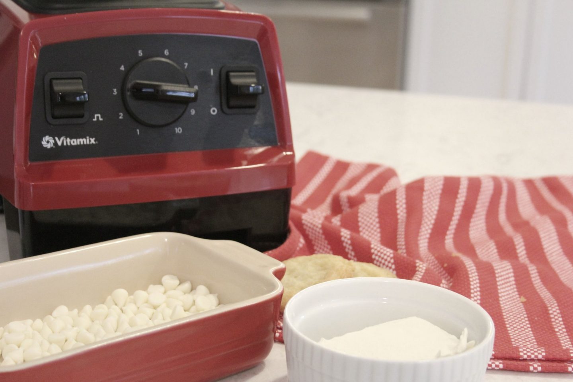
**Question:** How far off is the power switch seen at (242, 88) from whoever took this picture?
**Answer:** Maybe 70.5 cm.

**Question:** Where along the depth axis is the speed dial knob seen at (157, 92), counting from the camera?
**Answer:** Estimated at 67.5 cm.

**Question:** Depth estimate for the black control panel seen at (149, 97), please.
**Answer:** The depth is 68.0 cm.

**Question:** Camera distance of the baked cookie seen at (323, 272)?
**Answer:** Close to 69.2 cm.

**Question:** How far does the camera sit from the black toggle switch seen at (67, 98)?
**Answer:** Looks like 65.1 cm.

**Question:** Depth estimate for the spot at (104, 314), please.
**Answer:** Maybe 60.6 cm.

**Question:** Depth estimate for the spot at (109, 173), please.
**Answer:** Around 67.1 cm.

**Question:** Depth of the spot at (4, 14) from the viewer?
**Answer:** About 68.3 cm.

